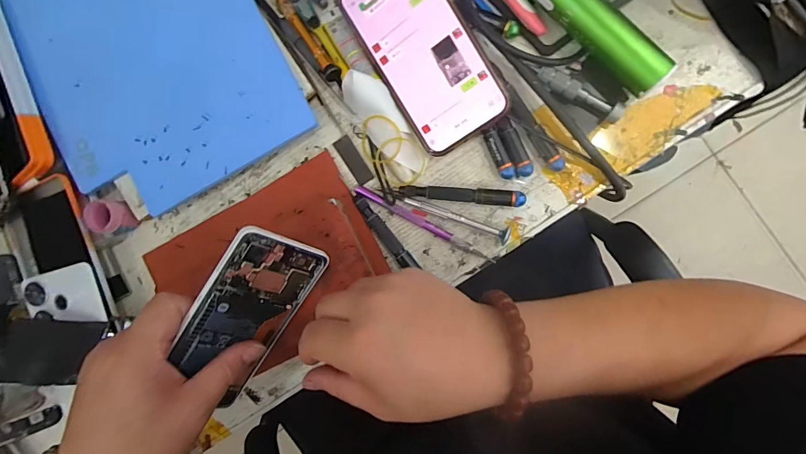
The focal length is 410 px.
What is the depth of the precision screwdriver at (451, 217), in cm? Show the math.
Edge pixels: (401, 199), (508, 238)
Actual span across the view ≈ 9.8 cm
Apparent span = √((508 - 401)² + (238 - 199)²) = 114 px
Distance from the camera = focal length · actual span / apparent span = 410 · 9.8 / 114 = 35.2 cm
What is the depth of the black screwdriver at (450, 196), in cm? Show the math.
Edge pixels: (391, 190), (527, 199)
Actual span across the view ≈ 11.7 cm
Apparent span = √((527 - 391)² + (199 - 190)²) = 136 px
Distance from the camera = focal length · actual span / apparent span = 410 · 11.7 / 136 = 35.3 cm
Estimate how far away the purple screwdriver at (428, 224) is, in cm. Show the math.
Edge pixels: (355, 188), (493, 260)
Actual span across the view ≈ 13.4 cm
Apparent span = √((493 - 355)² + (260 - 188)²) = 156 px
Distance from the camera = focal length · actual span / apparent span = 410 · 13.4 / 156 = 35.2 cm
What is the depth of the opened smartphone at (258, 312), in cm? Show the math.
Edge pixels: (323, 251), (218, 407)
Actual span across the view ≈ 14.3 cm
Apparent span = √((323 - 218)² + (407 - 251)²) = 188 px
Distance from the camera = focal length · actual span / apparent span = 410 · 14.3 / 188 = 31.2 cm
